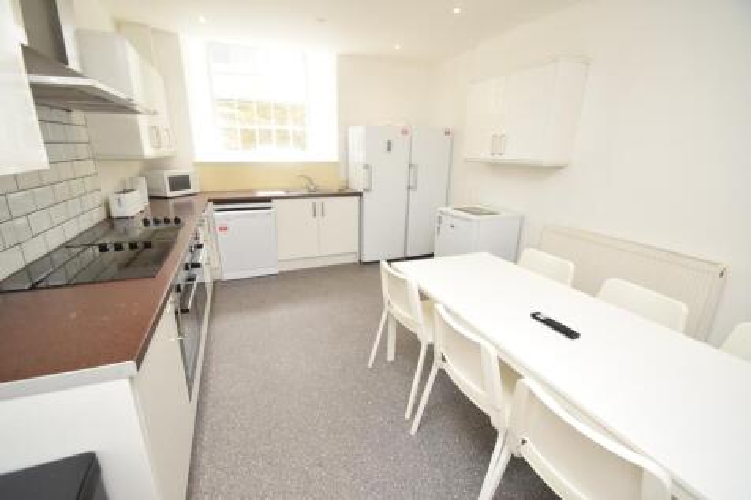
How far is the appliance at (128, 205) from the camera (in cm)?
235.3
